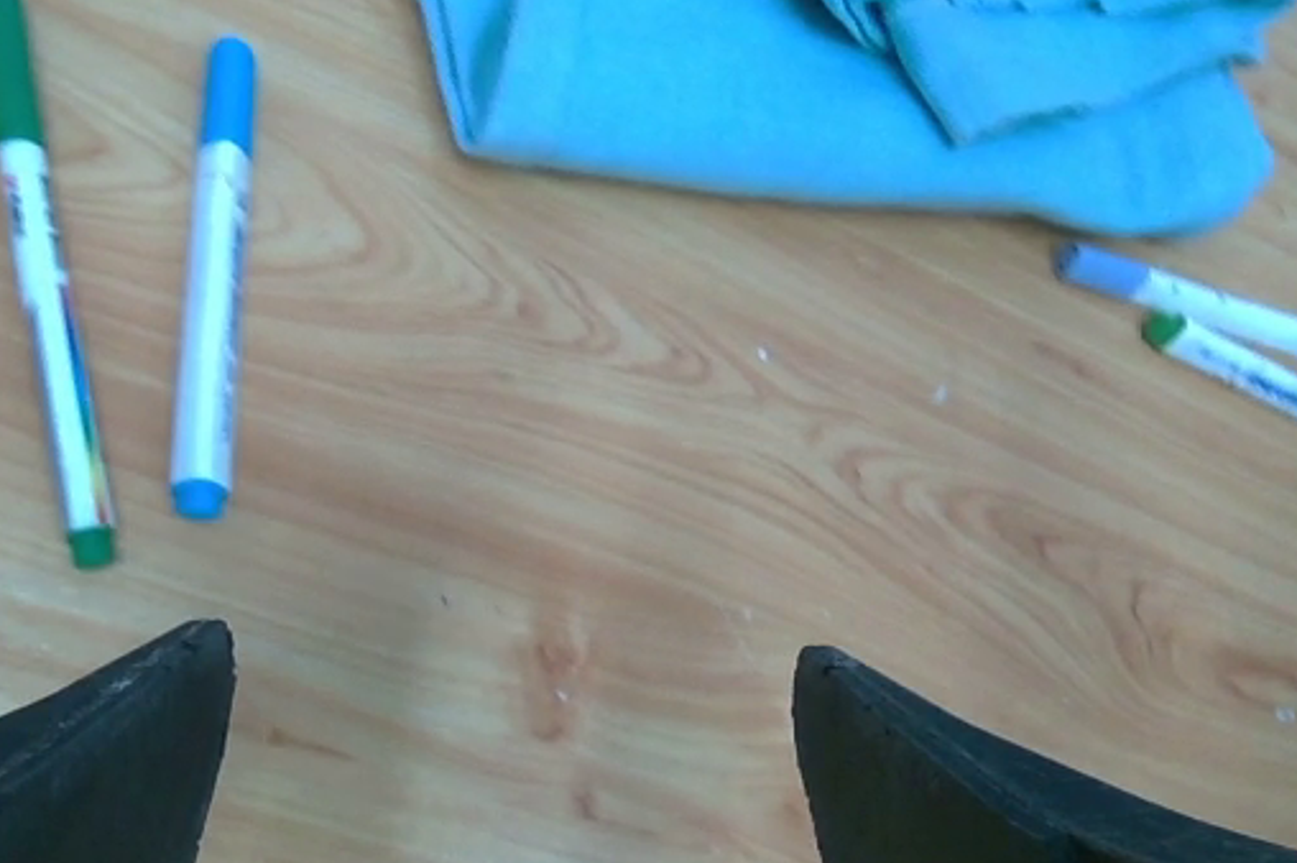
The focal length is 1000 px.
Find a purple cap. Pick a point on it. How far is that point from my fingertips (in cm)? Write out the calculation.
Where the fingertips would meet: pixel (508, 656), depth ≈ 14.9 cm
Purple cap: pixel (1086, 266), depth ≈ 33.5 cm
Ahead = object depth - fingertip depth = 33.5 - 14.9 = 18.6 cm
Right of the fingertips ≈ 19.5 cm
Down from the fingertips ≈ -10.9 cm
Distance = √(ahead² + right² + down²) = √(18.6² + 19.5² + (-10.9)²) = 29.1 cm
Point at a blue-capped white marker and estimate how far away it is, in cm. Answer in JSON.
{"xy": [210, 330], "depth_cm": 23.2}
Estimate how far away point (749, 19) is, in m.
0.284
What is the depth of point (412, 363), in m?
0.258
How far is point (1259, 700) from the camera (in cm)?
33.0
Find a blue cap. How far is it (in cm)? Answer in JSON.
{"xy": [228, 90], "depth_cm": 24.6}
